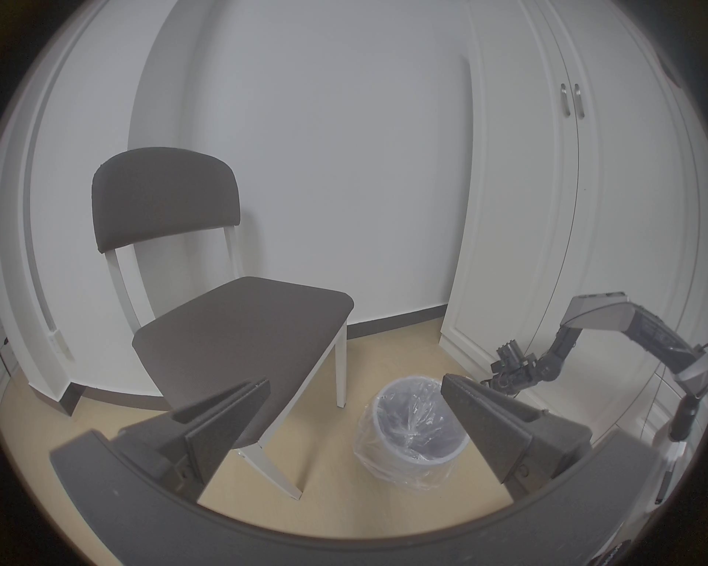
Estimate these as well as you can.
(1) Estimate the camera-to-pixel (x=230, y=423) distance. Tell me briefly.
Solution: 59 mm from the camera.
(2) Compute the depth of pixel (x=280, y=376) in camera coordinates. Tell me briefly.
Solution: 225 mm or so.
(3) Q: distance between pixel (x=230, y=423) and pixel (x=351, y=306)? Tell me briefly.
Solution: Around 368 mm, point to point.
